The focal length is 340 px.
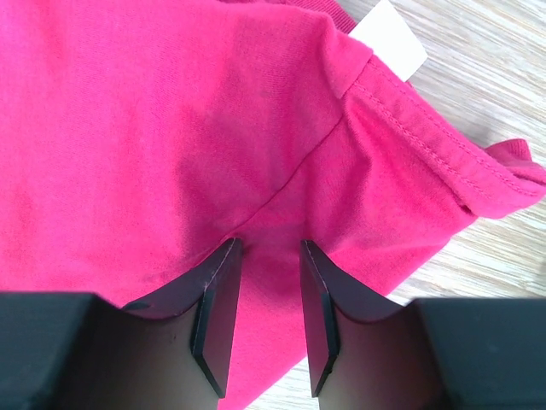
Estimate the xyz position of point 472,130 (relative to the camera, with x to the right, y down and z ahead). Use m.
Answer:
(0.092, -0.035, 0.154)

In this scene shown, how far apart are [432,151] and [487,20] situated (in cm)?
7.3

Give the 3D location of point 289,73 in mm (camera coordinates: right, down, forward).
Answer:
(6, -50, 126)

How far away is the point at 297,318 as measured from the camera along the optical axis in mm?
158

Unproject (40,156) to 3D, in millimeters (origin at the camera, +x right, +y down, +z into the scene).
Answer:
(-90, -18, 127)

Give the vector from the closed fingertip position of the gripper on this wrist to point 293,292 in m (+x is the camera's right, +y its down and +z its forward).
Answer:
(0.011, 0.022, 0.004)

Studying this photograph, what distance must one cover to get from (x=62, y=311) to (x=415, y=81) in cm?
15.3

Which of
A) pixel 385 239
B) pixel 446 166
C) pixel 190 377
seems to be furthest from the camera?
pixel 385 239

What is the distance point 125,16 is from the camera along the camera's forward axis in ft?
0.386

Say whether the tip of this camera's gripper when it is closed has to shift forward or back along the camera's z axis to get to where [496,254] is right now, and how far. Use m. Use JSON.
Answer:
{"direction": "forward", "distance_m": 0.024}

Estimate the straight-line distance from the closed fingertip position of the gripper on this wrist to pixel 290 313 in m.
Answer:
0.035

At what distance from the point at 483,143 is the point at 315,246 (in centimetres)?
9.9

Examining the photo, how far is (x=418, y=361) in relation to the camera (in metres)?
0.035

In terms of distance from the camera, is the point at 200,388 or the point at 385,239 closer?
the point at 200,388

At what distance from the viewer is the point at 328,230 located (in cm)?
14.2

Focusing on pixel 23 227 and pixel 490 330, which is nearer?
pixel 490 330

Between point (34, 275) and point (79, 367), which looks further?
point (34, 275)

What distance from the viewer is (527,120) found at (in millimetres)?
157

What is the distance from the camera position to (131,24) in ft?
0.389

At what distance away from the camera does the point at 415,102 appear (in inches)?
4.56

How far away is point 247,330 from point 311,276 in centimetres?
7.2

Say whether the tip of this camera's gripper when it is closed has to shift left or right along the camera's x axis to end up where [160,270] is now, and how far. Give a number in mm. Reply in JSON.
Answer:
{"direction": "left", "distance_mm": 45}

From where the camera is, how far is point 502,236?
0.561 ft

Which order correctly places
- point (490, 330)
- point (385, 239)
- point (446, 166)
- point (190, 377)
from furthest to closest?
point (385, 239) → point (446, 166) → point (190, 377) → point (490, 330)

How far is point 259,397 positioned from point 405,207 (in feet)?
0.411

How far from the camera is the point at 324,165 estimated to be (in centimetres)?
13.4
